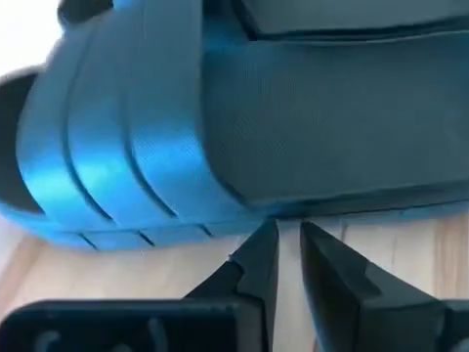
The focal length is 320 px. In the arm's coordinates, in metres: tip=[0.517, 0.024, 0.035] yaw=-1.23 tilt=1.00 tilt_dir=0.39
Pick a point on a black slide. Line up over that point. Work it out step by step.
Black slide: at (169, 141)
Going straight down, the gripper lands at: (289, 259)
Offset right in the picture ≈ -0.036 m
Offset up in the picture ≈ 0.018 m
Picture right, in the arm's axes = (cos(yaw), sin(yaw)) = (cos(-1.23), sin(-1.23)) = (0.334, -0.942)
Picture up, in the arm's axes = (-sin(yaw), cos(yaw)) = (0.942, 0.334)
Move = offset right * picture right + offset up * picture up = -0.036 * (0.334, -0.942) + 0.018 * (0.942, 0.334) = (0.005, 0.040) m
Goal = tip + move = (0.517, 0.024) + (0.005, 0.040) = (0.522, 0.064) m
Distance to move = sqrt(0.005^2 + 0.040^2) = 0.040 m
Lined up before the move (within 0.02 m)? 0.040 >= 0.02, so no
